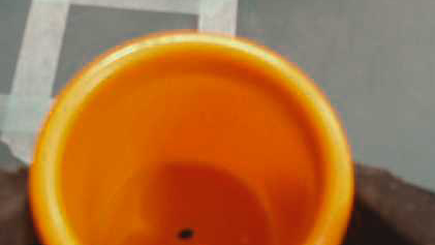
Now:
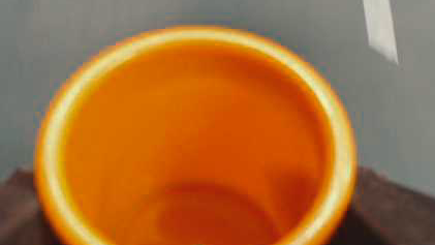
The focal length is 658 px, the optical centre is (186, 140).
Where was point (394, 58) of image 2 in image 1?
out of view
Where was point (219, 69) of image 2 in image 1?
moved
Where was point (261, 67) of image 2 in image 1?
moved
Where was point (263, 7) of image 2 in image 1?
out of view
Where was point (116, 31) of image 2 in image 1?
out of view
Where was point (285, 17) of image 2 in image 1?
out of view
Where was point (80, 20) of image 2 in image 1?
out of view
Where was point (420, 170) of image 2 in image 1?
out of view
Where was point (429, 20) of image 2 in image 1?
out of view
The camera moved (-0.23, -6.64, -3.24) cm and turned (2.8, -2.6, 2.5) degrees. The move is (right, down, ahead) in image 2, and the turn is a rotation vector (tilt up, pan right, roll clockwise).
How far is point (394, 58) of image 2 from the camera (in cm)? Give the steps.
Same point in image 1: out of view, so can't triangulate
Estimated depth ≈ 27.3 cm
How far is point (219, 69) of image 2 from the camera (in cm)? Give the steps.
Same point in image 1: it moved, so can't triangulate
Estimated depth ≈ 12.7 cm
